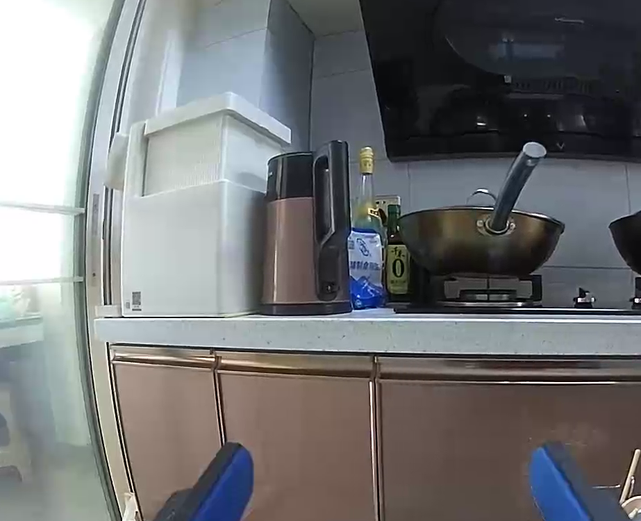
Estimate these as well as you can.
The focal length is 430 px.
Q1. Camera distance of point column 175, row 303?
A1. 67.9 centimetres

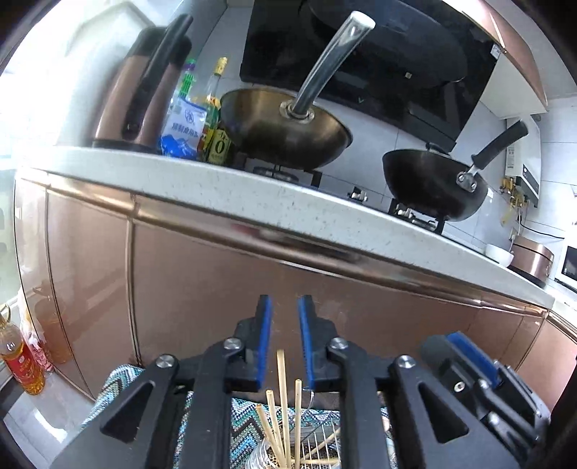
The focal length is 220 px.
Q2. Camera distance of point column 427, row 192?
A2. 42.7 centimetres

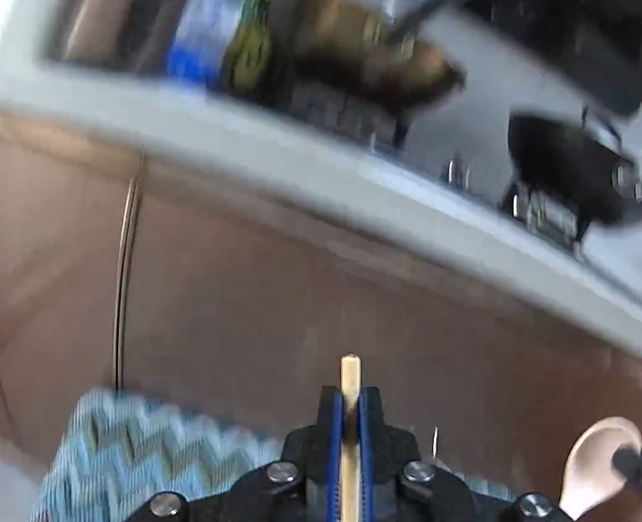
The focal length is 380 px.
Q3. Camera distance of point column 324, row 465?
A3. 7.8 centimetres

